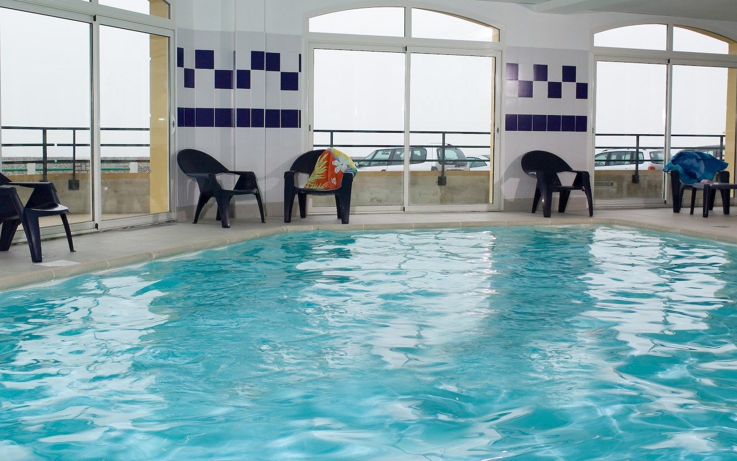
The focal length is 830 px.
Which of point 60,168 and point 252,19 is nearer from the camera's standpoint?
point 60,168

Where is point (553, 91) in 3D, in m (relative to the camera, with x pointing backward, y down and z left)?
(-9.86, -1.67, -2.22)

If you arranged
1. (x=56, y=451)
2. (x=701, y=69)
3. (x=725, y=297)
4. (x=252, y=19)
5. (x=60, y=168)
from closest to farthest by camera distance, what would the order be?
(x=56, y=451) → (x=725, y=297) → (x=60, y=168) → (x=252, y=19) → (x=701, y=69)

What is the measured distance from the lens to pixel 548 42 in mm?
9772

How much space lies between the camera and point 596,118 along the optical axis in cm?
1018

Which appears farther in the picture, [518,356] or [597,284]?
[597,284]

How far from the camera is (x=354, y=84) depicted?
367 inches

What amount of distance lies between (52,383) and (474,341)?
72.8 inches

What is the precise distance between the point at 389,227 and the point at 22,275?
153 inches

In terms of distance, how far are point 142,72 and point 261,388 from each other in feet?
18.2

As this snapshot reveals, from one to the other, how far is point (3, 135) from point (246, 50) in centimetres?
288

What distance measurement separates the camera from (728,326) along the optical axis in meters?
4.15

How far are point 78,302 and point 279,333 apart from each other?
1373 millimetres

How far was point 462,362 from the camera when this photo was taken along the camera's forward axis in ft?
11.7

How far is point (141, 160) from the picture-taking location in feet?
26.6

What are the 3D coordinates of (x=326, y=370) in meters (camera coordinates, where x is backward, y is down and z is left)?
(-3.46, 0.58, 0.17)

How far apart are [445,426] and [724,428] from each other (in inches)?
37.3

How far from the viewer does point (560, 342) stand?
12.8 ft

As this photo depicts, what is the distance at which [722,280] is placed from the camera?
17.8 ft

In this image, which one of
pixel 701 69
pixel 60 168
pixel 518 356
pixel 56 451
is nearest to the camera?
pixel 56 451

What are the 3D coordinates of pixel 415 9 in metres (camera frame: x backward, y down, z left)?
(-9.30, -2.49, -0.53)

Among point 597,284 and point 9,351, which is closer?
point 9,351

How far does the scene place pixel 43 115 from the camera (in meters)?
6.94
